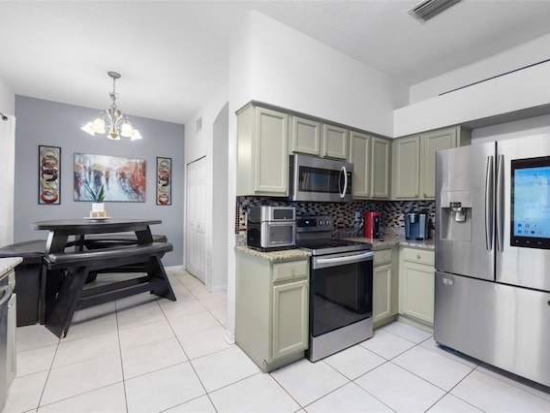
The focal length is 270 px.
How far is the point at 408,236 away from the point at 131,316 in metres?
3.30

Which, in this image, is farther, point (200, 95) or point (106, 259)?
point (200, 95)

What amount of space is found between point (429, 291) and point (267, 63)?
260 cm

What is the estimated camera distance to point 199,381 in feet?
6.32

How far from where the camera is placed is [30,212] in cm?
408

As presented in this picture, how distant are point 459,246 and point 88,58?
4.16m

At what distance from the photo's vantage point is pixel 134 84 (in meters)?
3.61

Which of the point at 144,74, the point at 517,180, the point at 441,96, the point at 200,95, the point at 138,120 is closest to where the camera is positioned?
the point at 517,180

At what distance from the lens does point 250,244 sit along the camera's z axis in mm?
2304

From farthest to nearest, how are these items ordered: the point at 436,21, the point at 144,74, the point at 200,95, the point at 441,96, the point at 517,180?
1. the point at 200,95
2. the point at 144,74
3. the point at 441,96
4. the point at 436,21
5. the point at 517,180

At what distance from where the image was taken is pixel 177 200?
5.11m

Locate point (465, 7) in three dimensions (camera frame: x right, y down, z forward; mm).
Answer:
(1541, -1609, 2094)

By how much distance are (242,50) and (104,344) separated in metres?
2.91

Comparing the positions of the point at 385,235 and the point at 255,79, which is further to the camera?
the point at 385,235

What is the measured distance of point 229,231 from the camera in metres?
2.53

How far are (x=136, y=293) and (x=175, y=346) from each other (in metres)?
1.18

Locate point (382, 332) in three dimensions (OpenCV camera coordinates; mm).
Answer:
(1100, 1271, 2659)

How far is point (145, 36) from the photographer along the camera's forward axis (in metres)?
2.59

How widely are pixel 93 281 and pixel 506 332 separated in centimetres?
517

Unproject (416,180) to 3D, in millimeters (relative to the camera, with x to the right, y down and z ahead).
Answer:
(1647, -299, 3021)

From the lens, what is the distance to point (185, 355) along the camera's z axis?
7.45 feet

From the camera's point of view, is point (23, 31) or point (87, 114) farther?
point (87, 114)

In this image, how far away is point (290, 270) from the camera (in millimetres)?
2050
